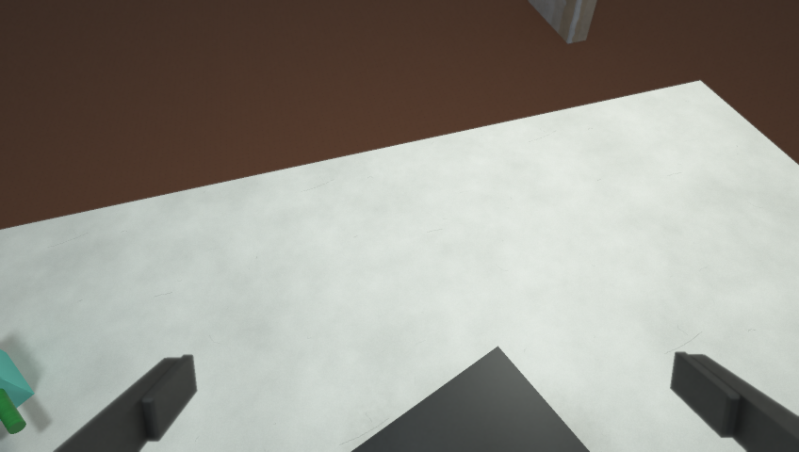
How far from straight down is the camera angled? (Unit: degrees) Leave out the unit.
38

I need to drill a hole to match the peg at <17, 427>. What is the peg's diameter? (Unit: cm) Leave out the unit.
0.9

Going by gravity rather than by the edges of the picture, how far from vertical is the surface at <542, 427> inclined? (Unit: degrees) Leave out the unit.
90

